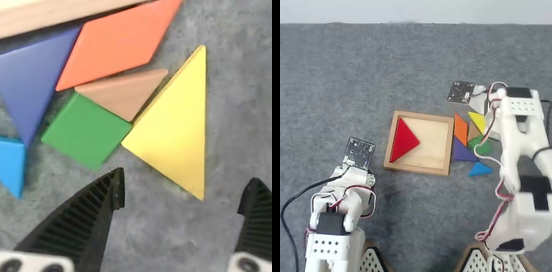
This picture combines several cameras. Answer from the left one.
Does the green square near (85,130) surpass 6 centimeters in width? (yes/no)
No

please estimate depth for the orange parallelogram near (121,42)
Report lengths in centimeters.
About 12.8 centimeters

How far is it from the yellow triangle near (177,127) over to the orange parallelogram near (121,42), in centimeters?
About 5.7 centimeters

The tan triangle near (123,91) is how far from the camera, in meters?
About 0.137 meters

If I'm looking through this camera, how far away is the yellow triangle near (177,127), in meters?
About 0.151 meters

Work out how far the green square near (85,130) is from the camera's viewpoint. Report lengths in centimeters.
About 14.2 centimeters

